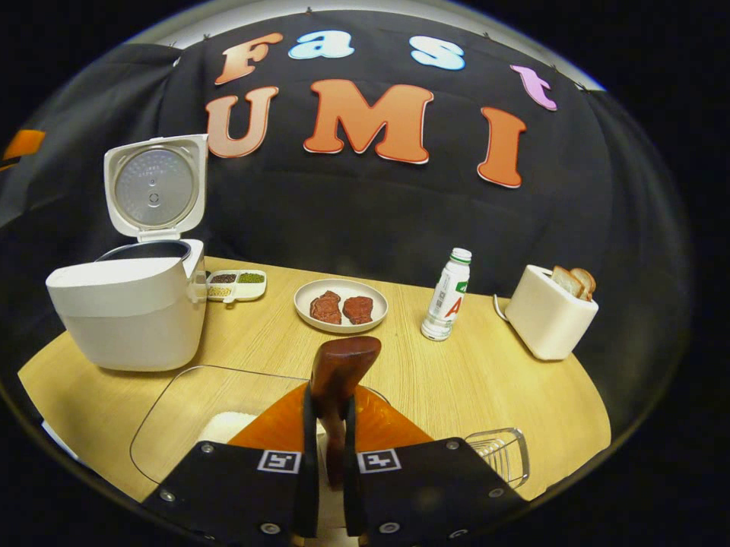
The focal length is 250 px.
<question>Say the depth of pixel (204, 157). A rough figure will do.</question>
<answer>~35 centimetres</answer>
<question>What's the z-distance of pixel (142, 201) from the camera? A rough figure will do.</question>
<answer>~37 centimetres</answer>
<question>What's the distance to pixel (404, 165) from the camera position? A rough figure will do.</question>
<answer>~64 centimetres</answer>
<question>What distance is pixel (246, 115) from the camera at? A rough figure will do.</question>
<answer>~60 centimetres</answer>
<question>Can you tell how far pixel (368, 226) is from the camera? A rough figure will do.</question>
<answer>~74 centimetres</answer>
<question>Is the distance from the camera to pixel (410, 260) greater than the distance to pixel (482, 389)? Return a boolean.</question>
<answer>True</answer>
